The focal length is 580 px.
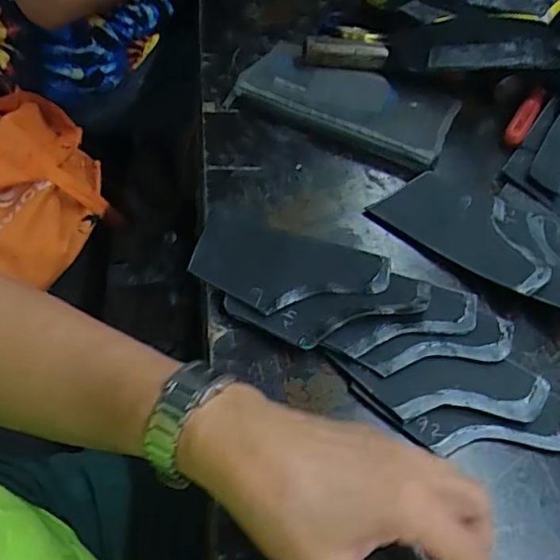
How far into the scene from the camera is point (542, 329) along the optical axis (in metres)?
0.427

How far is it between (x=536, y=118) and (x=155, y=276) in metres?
0.935

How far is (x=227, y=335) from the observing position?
1.298 feet

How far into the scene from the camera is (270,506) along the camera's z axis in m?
0.245

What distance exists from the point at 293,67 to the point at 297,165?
0.123 meters

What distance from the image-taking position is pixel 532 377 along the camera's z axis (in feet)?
1.258

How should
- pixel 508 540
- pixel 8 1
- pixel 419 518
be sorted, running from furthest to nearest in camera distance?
pixel 8 1 > pixel 508 540 > pixel 419 518

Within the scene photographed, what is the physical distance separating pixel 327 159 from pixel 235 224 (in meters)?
0.123

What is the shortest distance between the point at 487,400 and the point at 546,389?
0.043 metres

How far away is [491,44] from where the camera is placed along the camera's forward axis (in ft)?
1.727

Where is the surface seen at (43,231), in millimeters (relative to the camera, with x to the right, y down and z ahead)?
(-273, -56, 663)

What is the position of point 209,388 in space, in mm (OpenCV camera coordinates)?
(-34, 51, 274)

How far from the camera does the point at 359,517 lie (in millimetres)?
242

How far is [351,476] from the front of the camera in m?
0.250

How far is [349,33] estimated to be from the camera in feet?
1.926

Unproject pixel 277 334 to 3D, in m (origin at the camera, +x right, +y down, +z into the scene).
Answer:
(-0.002, 0.037, 0.394)

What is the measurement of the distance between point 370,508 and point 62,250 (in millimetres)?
547

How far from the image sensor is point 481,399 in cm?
37.5

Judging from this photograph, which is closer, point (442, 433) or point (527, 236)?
point (442, 433)

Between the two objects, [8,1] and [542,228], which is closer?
[542,228]

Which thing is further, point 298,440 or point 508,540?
point 508,540

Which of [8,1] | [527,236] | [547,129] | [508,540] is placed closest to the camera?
[508,540]

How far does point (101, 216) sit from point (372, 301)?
44.1cm
